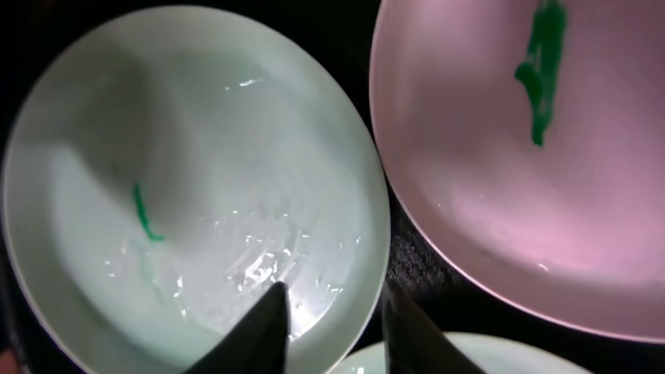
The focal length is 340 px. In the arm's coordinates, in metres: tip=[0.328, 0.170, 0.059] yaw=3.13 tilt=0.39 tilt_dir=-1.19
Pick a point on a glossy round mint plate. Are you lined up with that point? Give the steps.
Glossy round mint plate: at (188, 167)
Spot straight below the gripper: (349, 253)
Error right in the picture ≈ -0.079 m
Error up in the picture ≈ 0.038 m
Picture right, in the arm's axes = (cos(yaw), sin(yaw)) = (cos(3.13), sin(3.13)) = (-1.000, 0.012)
Picture up, in the arm's axes = (-sin(yaw), cos(yaw)) = (-0.012, -1.000)
Move = error right × picture right + error up × picture up = -0.079 × (-1.000, 0.012) + 0.038 × (-0.012, -1.000) = (0.079, -0.039) m
Target = tip + move = (0.328, 0.170) + (0.079, -0.039) = (0.407, 0.131) m
Distance to move = √(0.079² + (-0.039)²) = 0.088 m
Lined up (within 0.02 m)? 0.088 ≥ 0.02, so no
